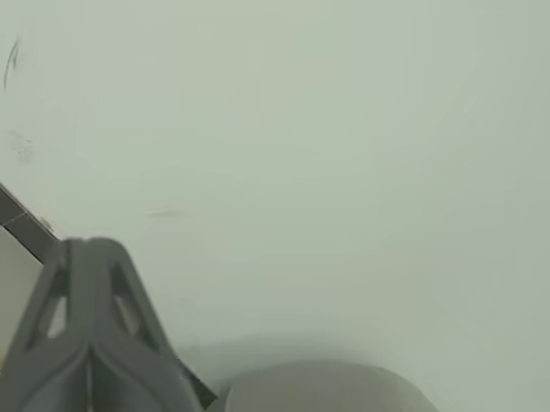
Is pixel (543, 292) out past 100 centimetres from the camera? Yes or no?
no
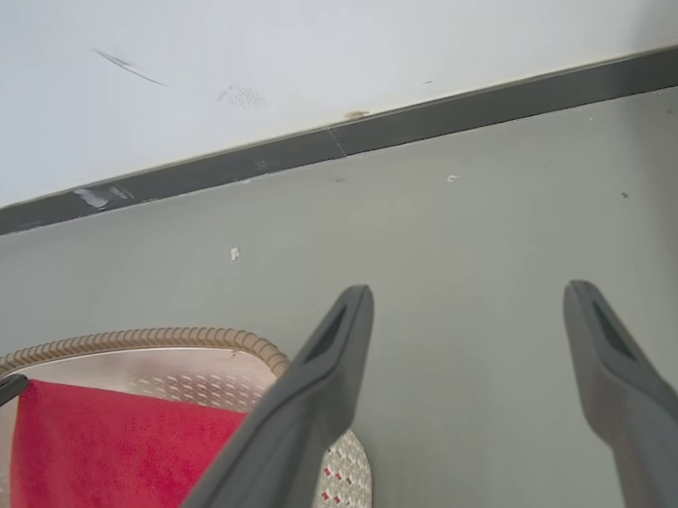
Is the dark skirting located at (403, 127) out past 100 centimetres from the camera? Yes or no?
no
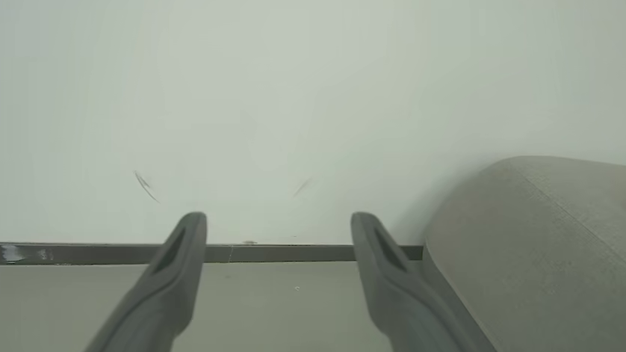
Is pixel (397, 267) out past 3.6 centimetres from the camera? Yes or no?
yes
